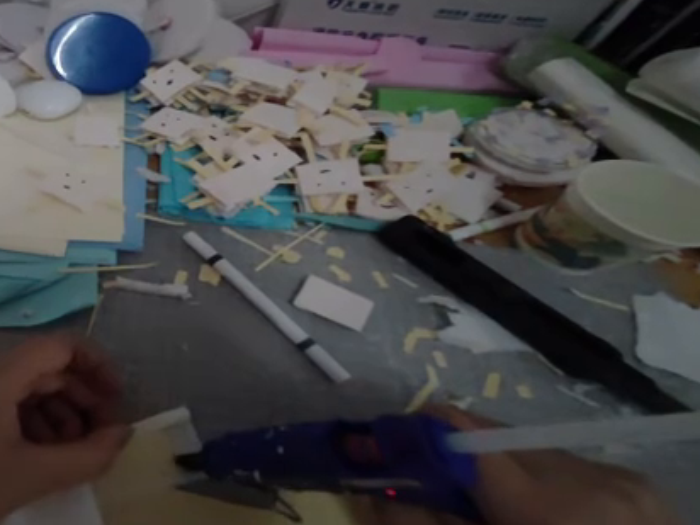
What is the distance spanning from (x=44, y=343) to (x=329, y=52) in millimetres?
383

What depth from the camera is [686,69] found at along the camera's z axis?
0.423m

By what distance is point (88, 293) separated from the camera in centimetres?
28.2

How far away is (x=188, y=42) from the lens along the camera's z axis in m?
0.378

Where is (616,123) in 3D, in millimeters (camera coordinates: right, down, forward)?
(169, -130, 451)

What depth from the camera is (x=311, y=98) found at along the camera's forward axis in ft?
1.227

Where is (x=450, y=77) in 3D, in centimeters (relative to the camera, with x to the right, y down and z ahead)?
(8.4, -20.6, 49.7)

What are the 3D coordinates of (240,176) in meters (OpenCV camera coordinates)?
(-0.064, -0.070, 0.347)

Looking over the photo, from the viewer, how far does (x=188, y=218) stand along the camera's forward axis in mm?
340

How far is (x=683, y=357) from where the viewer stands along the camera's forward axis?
0.416m

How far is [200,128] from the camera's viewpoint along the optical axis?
36.3 cm

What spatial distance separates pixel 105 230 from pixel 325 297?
5.38 inches

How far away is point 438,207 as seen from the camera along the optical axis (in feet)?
1.353

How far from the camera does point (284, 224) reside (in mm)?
365

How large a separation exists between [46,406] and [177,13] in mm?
367
